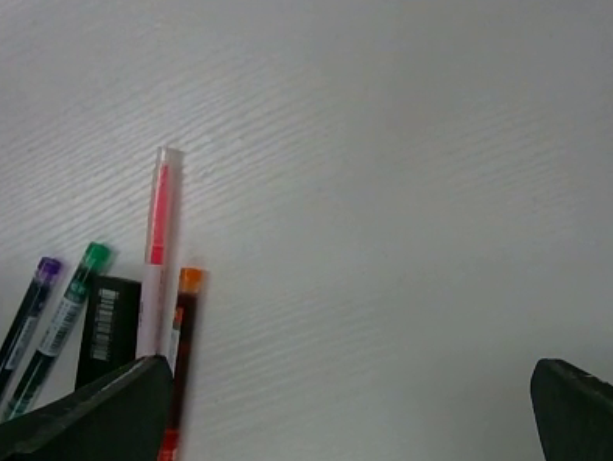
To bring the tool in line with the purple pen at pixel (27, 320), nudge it left.
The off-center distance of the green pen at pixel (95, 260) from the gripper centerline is 11.8 cm to the left.
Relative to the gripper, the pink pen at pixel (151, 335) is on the left.
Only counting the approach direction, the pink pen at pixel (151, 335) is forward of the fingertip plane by 8.5 cm.
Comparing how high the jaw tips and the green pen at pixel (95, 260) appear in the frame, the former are lower.
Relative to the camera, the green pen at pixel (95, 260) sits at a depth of 28.4 cm.
